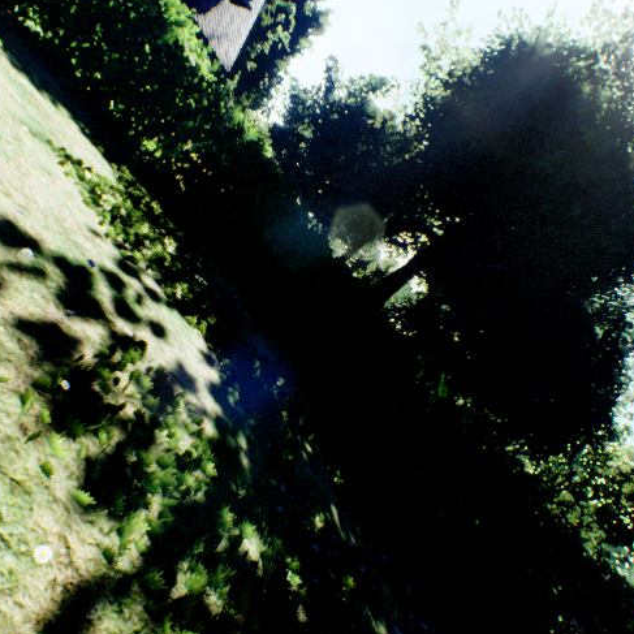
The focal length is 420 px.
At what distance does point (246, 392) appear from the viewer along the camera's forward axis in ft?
15.3

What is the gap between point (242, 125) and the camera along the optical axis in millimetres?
8717

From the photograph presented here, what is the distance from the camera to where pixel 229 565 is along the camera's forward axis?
7.96 feet

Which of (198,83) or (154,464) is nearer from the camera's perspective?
(154,464)

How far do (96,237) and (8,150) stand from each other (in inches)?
37.6

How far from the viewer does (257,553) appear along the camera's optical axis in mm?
2835

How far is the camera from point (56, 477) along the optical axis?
1.72 metres

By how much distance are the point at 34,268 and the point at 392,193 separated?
132ft

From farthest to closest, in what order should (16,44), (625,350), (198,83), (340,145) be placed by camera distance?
(340,145) → (625,350) → (198,83) → (16,44)

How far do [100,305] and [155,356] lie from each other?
589 millimetres

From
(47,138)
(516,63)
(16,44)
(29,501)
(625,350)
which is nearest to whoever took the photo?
(29,501)

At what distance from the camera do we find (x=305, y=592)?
3117 mm

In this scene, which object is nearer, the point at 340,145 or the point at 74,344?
the point at 74,344

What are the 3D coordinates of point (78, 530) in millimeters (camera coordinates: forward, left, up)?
(1664, 987, -874)

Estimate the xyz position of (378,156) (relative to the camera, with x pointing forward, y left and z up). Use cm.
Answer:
(5518, -773, 2128)

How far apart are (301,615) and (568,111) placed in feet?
110

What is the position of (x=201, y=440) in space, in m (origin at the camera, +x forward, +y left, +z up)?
(3.04, 0.87, -0.91)

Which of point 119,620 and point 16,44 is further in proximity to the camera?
point 16,44

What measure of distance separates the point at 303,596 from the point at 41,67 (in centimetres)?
749

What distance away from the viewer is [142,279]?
4.06 meters

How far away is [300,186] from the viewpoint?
65.5m

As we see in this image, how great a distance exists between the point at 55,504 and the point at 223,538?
114 centimetres

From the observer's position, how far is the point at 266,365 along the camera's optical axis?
6.25 metres
